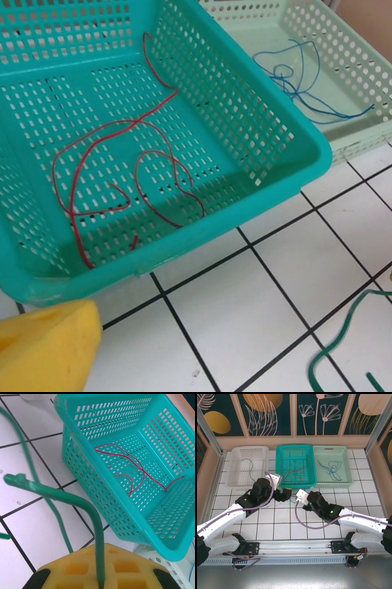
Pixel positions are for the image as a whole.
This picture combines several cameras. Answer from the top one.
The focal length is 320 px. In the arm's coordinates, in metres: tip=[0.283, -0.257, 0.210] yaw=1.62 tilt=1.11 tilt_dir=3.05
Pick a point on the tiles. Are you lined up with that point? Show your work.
Tiles: pixel (309, 253)
Going straight down, the gripper lands at: (173, 388)
Offset right in the image ~ 0.129 m
Offset up in the image ~ 0.130 m
Image right, in the arm's axes = (cos(yaw), sin(yaw)) = (cos(1.62), sin(1.62)) = (-0.049, 0.999)
Image up, in the arm's axes = (-sin(yaw), cos(yaw)) = (-0.999, -0.049)
Move = offset right * image right + offset up * image up = 0.129 * (-0.049, 0.999) + 0.130 * (-0.999, -0.049) = (-0.136, 0.123) m
Target = tip + move = (0.283, -0.257) + (-0.136, 0.123) = (0.147, -0.134) m
Distance to move = sqrt((-0.136)**2 + 0.123**2) = 0.183 m
Lined up (within 0.02 m)? 0.183 >= 0.02, so no
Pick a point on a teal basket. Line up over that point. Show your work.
Teal basket: pixel (252, 139)
Going straight down, the gripper lands at: (173, 388)
Offset right in the image ~ 0.048 m
Offset up in the image ~ 0.228 m
Image right, in the arm's axes = (cos(yaw), sin(yaw)) = (cos(1.62), sin(1.62)) = (-0.049, 0.999)
Image up, in the arm's axes = (-sin(yaw), cos(yaw)) = (-0.999, -0.049)
Move = offset right * image right + offset up * image up = 0.048 * (-0.049, 0.999) + 0.228 * (-0.999, -0.049) = (-0.230, 0.037) m
Target = tip + move = (0.283, -0.257) + (-0.230, 0.037) = (0.053, -0.220) m
Distance to move = sqrt((-0.230)**2 + 0.037**2) = 0.233 m
Lined up before moving (within 0.02 m)? 0.233 >= 0.02, so no
